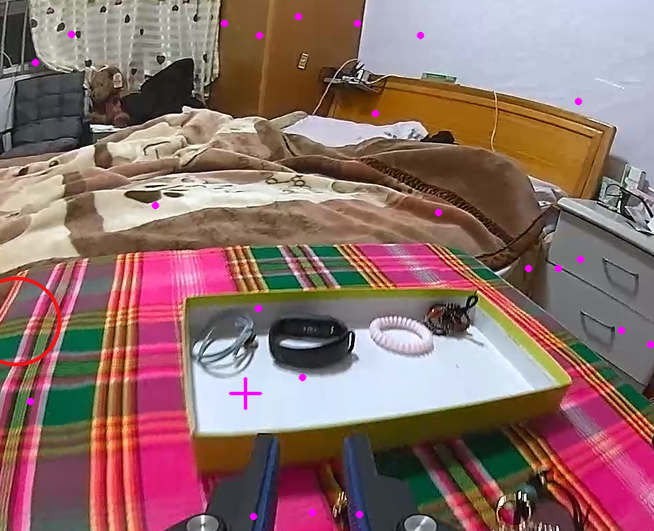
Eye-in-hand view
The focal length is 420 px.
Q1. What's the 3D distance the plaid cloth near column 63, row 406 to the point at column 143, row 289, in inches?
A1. 6.8 inches.

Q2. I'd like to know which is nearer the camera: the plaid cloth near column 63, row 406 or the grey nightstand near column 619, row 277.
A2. The plaid cloth.

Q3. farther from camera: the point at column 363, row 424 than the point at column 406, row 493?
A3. Yes.

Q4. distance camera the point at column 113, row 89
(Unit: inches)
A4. 81.8 inches.

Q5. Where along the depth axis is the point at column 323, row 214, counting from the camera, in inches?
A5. 33.6 inches.

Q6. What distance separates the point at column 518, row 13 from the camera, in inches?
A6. 52.7 inches.

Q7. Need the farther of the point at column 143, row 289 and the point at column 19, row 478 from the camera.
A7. The point at column 143, row 289.

